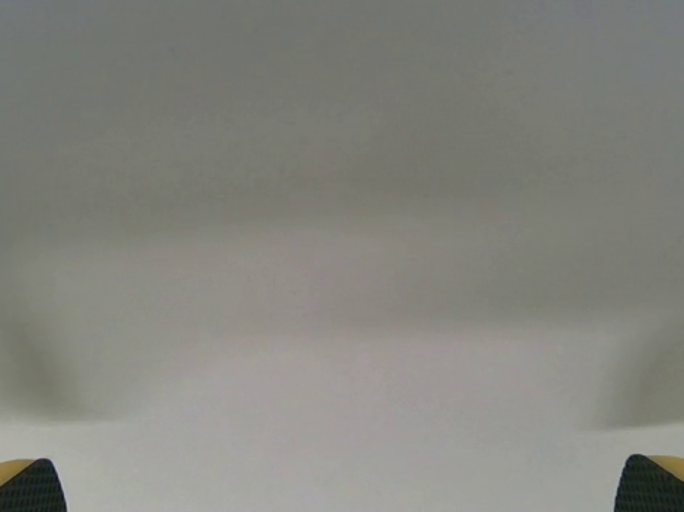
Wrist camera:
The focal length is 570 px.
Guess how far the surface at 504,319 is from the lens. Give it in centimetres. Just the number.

9

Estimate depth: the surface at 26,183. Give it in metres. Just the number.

0.08

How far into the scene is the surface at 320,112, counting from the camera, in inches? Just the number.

3

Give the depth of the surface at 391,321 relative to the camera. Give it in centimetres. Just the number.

9

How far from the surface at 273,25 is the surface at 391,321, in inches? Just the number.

2

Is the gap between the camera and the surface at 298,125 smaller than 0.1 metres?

yes

